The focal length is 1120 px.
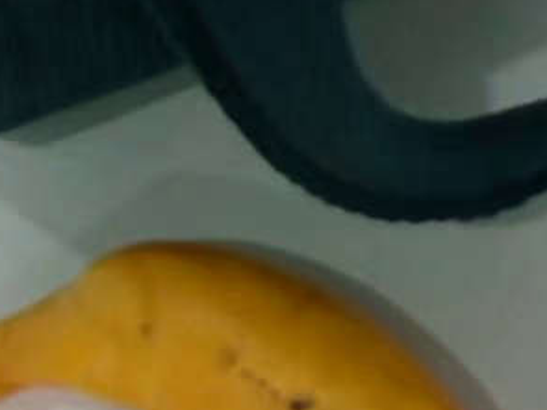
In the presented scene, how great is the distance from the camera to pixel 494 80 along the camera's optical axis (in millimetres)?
246

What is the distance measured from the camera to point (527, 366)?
0.23 meters

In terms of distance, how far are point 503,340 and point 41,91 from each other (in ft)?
0.35

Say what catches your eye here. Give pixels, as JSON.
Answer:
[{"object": "bag handle", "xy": [403, 140]}]

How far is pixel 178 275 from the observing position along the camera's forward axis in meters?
0.20

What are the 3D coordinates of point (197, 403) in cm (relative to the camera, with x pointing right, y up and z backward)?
(-1.3, -3.5, -19.5)

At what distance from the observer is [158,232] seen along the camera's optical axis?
245 mm

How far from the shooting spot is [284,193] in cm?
24.5

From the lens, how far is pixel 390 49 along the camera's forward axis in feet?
0.82

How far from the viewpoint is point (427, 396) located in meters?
0.19

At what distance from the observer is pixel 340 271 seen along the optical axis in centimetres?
23.9

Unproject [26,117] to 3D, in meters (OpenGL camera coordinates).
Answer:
(-0.051, 0.018, -0.231)

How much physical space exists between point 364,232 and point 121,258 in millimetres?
56

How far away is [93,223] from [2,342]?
0.04m

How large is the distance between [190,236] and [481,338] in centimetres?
6.6
